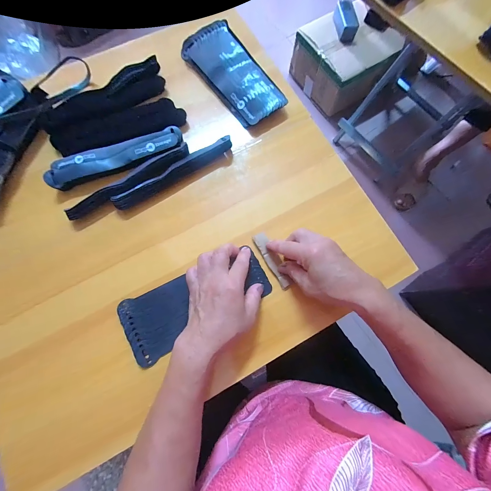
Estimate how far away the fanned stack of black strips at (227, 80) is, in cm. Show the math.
Edge pixels: (197, 30), (265, 117)
Real span ~ 19.1 cm
Apparent span = sqrt((265 - 197)**2 + (117 - 30)**2) = 110 px
Focal length ~ 240 px
Distance from the camera = focal length * real span / apparent span = 240 * 19.1 / 110 = 41.7 cm
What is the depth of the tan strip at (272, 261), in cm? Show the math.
Edge pixels: (256, 234), (289, 286)
Real span ~ 9.0 cm
Apparent span = sqrt((289 - 256)**2 + (286 - 234)**2) = 62 px
Distance from the camera = focal length * real span / apparent span = 240 * 9.0 / 62 = 34.8 cm
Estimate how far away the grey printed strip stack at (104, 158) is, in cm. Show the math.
Edge pixels: (44, 181), (182, 133)
Real span ~ 22.3 cm
Apparent span = sqrt((182 - 44)**2 + (181 - 133)**2) = 146 px
Distance from the camera = focal length * real span / apparent span = 240 * 22.3 / 146 = 36.7 cm
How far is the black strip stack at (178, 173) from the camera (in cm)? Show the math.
Edge pixels: (115, 207), (231, 141)
Real span ~ 20.8 cm
Apparent span = sqrt((231 - 115)**2 + (207 - 141)**2) = 133 px
Distance from the camera = focal length * real span / apparent span = 240 * 20.8 / 133 = 37.5 cm
